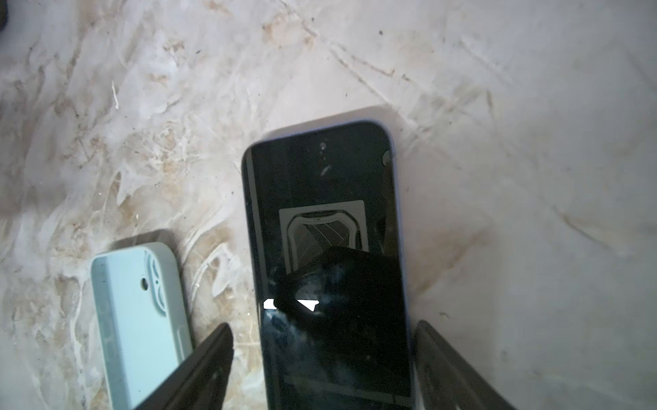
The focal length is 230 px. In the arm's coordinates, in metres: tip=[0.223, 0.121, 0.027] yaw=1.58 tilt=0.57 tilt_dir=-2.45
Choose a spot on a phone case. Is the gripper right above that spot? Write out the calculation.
Phone case: at (135, 281)
Spot straight below the gripper: (326, 327)
Gap right in the image ≈ -0.136 m
Gap up in the image ≈ 0.001 m
Image right, in the arm's axes = (cos(yaw), sin(yaw)) = (cos(1.58), sin(1.58)) = (-0.009, 1.000)
Image up, in the arm's axes = (-sin(yaw), cos(yaw)) = (-1.000, -0.009)
Move = gap right · image right + gap up · image up = -0.136 · (-0.009, 1.000) + 0.001 · (-1.000, -0.009) = (0.000, -0.136) m
Target = tip + move = (0.223, 0.121) + (0.000, -0.136) = (0.223, -0.015) m
Distance to move = √(0.000² + (-0.136)²) = 0.136 m
Lined up (within 0.02 m)? 0.136 ≥ 0.02, so no
